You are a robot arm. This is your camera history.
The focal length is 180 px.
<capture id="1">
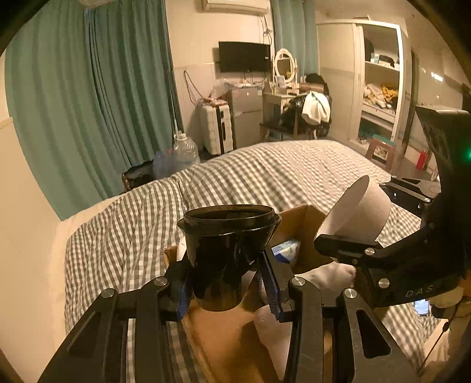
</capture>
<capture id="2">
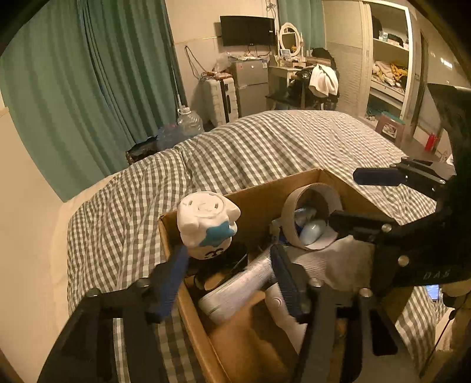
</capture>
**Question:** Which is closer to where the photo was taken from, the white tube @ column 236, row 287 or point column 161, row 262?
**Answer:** white tube @ column 236, row 287

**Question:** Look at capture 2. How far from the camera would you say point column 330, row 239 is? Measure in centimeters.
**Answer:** 19.7

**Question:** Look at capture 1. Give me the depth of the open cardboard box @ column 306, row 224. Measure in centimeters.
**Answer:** 26.5

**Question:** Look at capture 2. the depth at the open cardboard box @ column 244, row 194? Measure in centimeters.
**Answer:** 17.9

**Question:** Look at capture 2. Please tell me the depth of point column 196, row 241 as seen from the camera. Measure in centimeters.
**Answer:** 13.2

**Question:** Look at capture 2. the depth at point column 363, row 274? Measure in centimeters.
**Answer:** 13.7

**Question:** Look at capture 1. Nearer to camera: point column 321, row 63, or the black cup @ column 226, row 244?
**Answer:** black cup @ column 226, row 244

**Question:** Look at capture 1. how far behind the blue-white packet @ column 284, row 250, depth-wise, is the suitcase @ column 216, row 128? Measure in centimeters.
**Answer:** 161.3

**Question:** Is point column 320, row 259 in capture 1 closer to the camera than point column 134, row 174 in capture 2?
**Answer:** Yes.

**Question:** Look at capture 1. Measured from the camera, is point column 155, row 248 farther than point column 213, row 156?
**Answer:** No.

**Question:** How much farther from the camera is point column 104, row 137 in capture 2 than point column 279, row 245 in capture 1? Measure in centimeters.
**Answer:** 106.3

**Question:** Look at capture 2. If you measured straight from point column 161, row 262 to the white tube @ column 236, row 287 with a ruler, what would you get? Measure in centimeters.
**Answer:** 13.0

